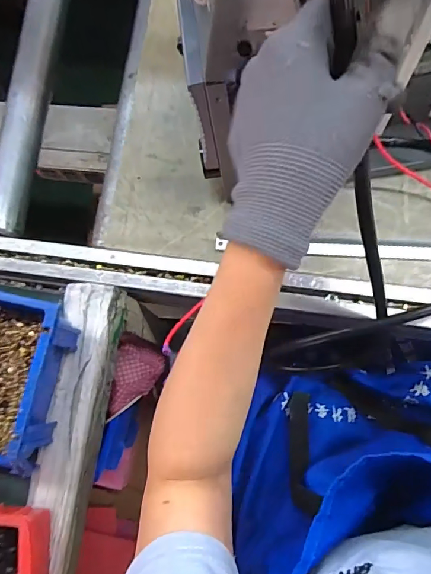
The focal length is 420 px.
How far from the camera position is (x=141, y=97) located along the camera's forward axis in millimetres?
523

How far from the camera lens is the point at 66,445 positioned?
1.314ft

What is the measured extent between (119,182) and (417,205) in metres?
0.326

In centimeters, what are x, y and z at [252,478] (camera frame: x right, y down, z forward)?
(4.5, 23.6, 48.3)

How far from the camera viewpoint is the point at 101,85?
2.556 feet

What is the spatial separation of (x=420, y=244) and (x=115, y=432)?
455 mm

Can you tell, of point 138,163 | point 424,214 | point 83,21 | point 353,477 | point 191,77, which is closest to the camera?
point 353,477

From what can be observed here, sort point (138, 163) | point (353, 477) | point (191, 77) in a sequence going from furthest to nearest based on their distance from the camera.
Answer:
point (138, 163) > point (191, 77) > point (353, 477)

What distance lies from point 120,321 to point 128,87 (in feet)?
0.944

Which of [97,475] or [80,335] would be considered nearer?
[80,335]

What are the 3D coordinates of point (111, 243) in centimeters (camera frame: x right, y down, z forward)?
(-11.9, -4.6, 48.4)

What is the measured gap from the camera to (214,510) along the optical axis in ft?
0.951

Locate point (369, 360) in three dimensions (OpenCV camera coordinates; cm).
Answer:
(19.8, 9.9, 53.9)

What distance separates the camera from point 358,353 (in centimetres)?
54.5

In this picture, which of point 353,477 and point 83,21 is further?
point 83,21

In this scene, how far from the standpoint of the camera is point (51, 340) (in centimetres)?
36.5

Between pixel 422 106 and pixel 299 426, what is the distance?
37.8 cm

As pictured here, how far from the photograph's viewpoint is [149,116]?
51.5 centimetres

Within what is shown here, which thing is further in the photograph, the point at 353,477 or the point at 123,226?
the point at 123,226

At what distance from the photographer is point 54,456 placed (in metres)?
0.400

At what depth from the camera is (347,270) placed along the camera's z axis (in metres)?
0.442

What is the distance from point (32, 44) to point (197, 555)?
604 mm

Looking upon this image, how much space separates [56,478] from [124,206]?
0.994 ft
